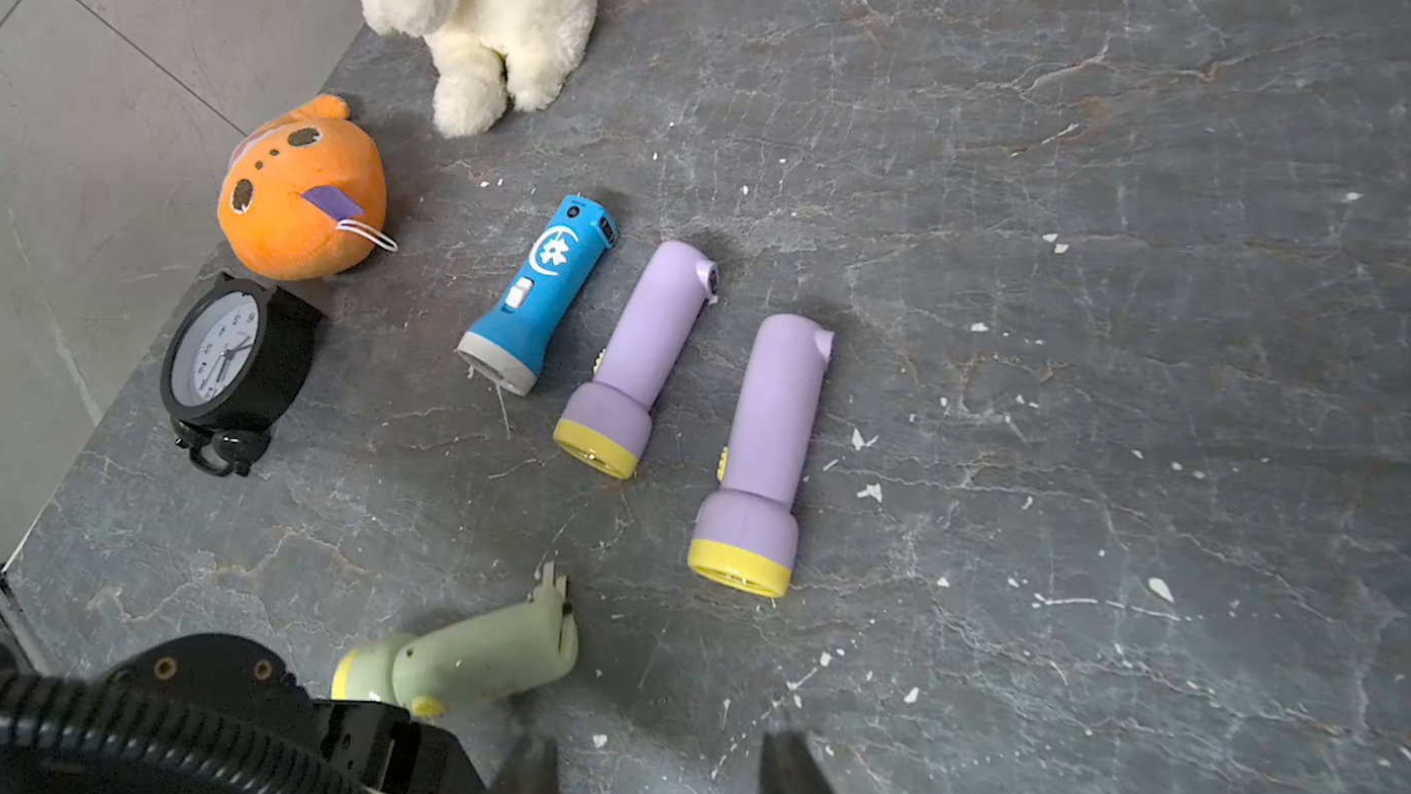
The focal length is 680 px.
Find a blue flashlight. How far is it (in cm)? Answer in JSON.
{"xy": [508, 338], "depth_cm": 37.9}
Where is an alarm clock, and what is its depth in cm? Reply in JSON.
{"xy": [239, 355], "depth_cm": 48.5}
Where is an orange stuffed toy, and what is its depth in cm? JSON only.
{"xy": [299, 207], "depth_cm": 44.2}
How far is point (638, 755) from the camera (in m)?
0.313
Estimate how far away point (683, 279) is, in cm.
36.3
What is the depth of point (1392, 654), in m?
0.230
